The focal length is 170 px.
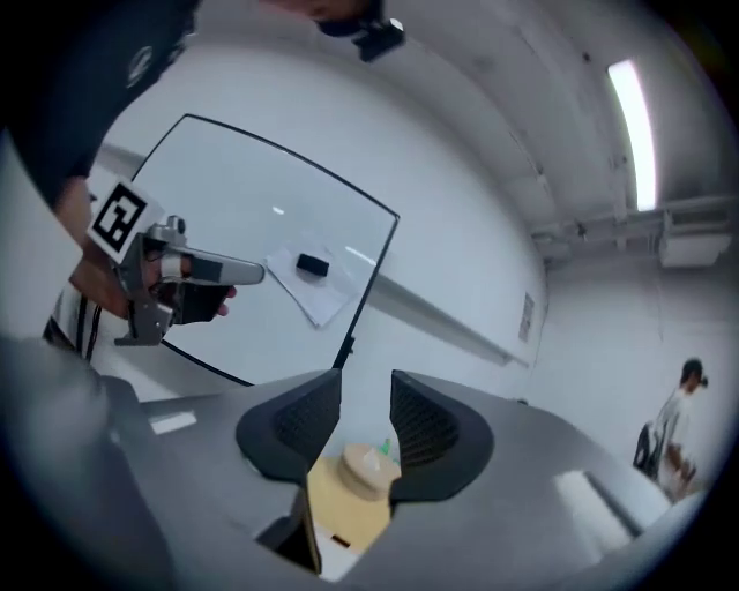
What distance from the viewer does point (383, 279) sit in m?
0.95

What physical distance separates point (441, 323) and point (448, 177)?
3.805 ft

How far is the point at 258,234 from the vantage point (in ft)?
1.78

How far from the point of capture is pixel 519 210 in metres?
1.69

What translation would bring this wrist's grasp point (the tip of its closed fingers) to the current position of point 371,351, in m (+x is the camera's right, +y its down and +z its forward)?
(0.021, 0.316, 0.916)

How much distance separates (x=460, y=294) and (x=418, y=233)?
52.0 centimetres

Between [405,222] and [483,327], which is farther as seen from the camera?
[483,327]

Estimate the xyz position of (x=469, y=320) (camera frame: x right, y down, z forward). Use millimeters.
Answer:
(738, 220, 1174)

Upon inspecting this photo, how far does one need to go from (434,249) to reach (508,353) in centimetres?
148.3

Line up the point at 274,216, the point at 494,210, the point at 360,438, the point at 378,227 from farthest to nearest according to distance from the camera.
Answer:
1. the point at 494,210
2. the point at 360,438
3. the point at 378,227
4. the point at 274,216

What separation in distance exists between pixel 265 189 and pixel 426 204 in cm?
94.2

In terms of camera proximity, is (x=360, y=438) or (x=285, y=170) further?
(x=360, y=438)

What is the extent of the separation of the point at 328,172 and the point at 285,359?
0.76m

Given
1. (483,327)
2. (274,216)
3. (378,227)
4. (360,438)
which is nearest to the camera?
(274,216)

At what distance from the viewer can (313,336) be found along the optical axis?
0.62 meters

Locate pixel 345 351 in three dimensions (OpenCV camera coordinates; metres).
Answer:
(-0.091, 0.241, 0.666)

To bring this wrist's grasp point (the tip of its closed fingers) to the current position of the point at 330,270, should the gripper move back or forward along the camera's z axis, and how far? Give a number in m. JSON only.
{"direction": "forward", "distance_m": 0.538}

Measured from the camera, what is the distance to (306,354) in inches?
23.77

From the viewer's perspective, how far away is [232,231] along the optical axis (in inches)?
19.93

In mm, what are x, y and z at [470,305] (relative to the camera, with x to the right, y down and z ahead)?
(750, 110, 1183)

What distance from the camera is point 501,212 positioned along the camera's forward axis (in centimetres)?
149.5

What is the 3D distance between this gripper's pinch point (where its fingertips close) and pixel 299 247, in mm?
589

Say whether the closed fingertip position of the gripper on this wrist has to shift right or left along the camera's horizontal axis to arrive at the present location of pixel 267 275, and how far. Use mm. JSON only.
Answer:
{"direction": "left", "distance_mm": 344}

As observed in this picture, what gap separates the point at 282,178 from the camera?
0.57 meters

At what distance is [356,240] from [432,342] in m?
0.94

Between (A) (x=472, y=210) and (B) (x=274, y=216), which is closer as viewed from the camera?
(B) (x=274, y=216)

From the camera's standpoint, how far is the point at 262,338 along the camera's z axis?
54.3 cm
